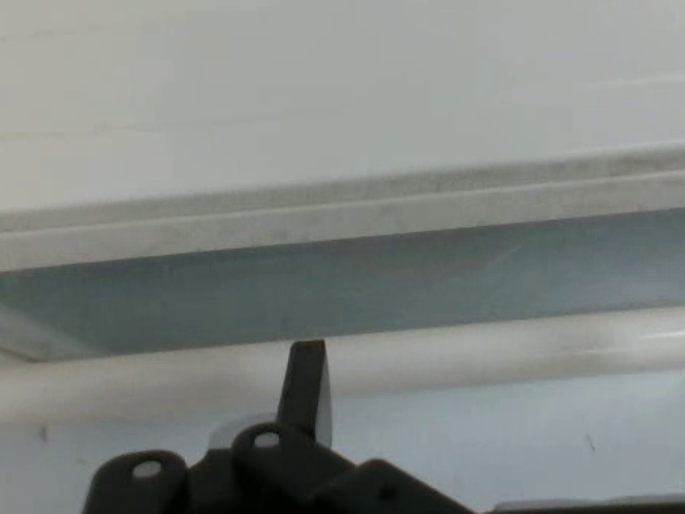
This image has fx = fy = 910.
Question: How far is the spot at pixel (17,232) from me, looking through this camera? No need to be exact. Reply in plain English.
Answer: In this image, the depth of the spot at pixel (17,232) is roughly 27 centimeters.

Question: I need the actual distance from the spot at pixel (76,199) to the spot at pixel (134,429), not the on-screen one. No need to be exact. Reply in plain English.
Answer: Straight-line distance, the spot at pixel (76,199) to the spot at pixel (134,429): 33 centimeters.

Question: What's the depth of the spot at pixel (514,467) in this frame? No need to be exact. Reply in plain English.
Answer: The estimated depth of the spot at pixel (514,467) from the camera is 53 centimeters.

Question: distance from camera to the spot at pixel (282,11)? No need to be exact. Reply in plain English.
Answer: The estimated depth of the spot at pixel (282,11) from the camera is 27 centimeters.

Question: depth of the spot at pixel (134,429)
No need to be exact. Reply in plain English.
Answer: The spot at pixel (134,429) is at a depth of 56 centimeters.

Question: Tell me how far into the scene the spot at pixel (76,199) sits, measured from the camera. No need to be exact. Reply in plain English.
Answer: The depth at the spot at pixel (76,199) is 26 centimeters.

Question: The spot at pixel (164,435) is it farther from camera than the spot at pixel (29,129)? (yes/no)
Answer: Yes

